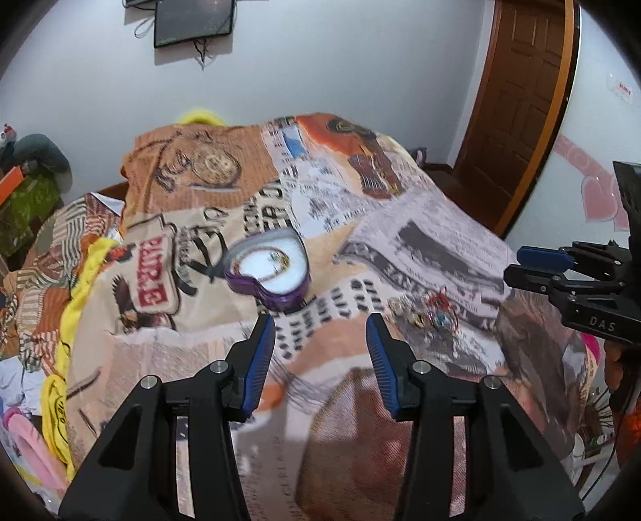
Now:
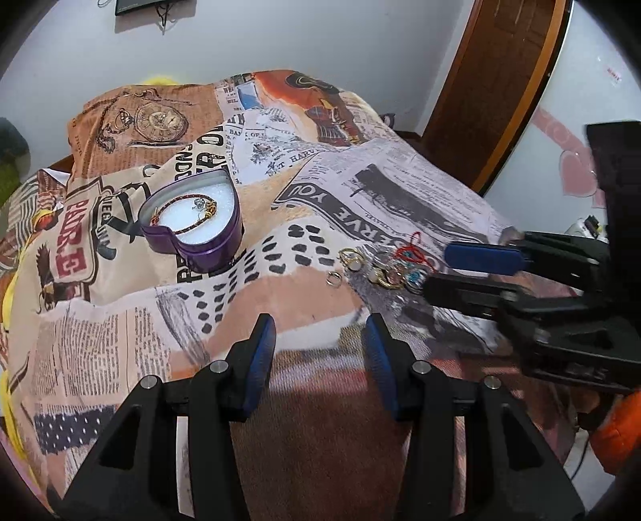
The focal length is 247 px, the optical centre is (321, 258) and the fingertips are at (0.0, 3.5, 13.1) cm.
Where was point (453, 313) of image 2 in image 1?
[467, 344]
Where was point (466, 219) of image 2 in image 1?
[486, 265]
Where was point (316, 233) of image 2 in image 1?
[371, 285]
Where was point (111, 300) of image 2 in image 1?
[197, 330]
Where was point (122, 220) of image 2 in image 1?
[201, 263]
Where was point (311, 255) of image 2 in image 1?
[368, 304]
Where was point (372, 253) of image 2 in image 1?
[411, 301]
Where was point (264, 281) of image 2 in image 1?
[336, 323]
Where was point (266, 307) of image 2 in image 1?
[339, 341]
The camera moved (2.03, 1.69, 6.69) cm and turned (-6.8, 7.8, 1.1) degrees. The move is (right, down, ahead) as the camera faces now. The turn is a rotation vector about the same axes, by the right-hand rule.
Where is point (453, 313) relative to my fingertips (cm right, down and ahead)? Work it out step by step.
In image 1: (467, 344)
Lens distortion: too large to triangulate
Depth by eye ≈ 14.5 cm
Right of the camera ≈ 8.8 cm
Down from the camera ≈ 3.7 cm
From the fingertips = (right, down, depth) − fingertips = (8.8, 3.7, 14.5) − (0.0, 3.5, 13.1) = (8.8, 0.2, 1.4) cm
Between the fingers? no
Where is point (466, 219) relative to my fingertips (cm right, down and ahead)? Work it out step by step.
In image 1: (486, 265)
Lens distortion: too large to triangulate
Depth by eye ≈ 26.5 cm
Right of the camera ≈ 18.0 cm
Down from the camera ≈ -4.8 cm
From the fingertips = (right, down, depth) − fingertips = (18.0, -4.8, 26.5) − (0.0, 3.5, 13.1) = (18.0, -8.3, 13.4) cm
Between the fingers? no
